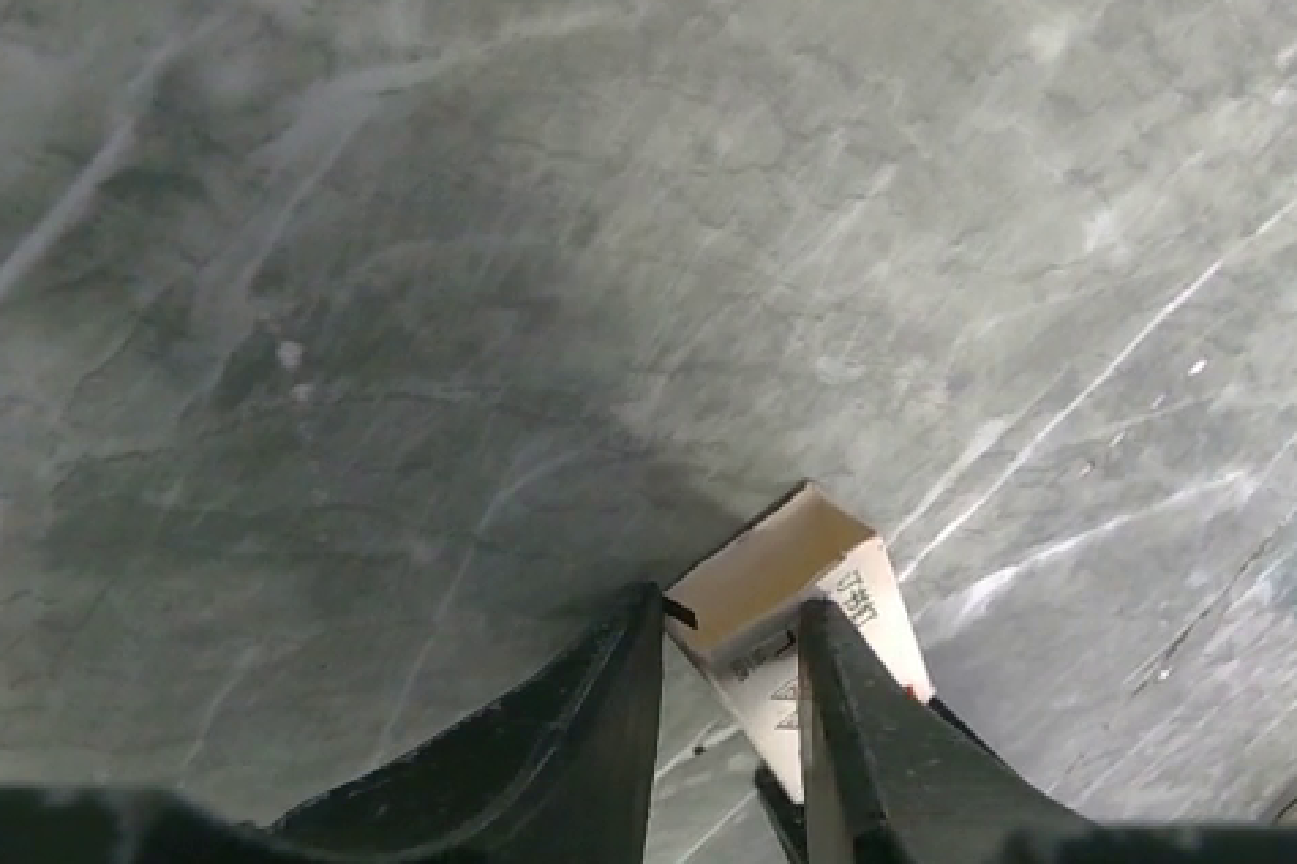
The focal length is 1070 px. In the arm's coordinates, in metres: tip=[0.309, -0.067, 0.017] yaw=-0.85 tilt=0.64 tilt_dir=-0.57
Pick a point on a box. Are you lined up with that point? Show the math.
Box: at (810, 549)
Where the gripper would land if lowered straight down: (730, 615)
Gap right in the picture ≈ 0.012 m
Gap up in the picture ≈ 0.008 m
Picture right, in the arm's axes = (cos(yaw), sin(yaw)) = (cos(-0.85), sin(-0.85)) = (0.660, -0.751)
Picture up, in the arm's axes = (-sin(yaw), cos(yaw)) = (0.751, 0.660)
Move = gap right · picture right + gap up · picture up = 0.012 · (0.660, -0.751) + 0.008 · (0.751, 0.660) = (0.014, -0.004) m
New position = tip + move = (0.309, -0.067) + (0.014, -0.004) = (0.323, -0.071) m
Distance to move = √(0.014² + (-0.004)²) = 0.015 m
Lined up (within 0.02 m)? 0.015 < 0.02, so yes
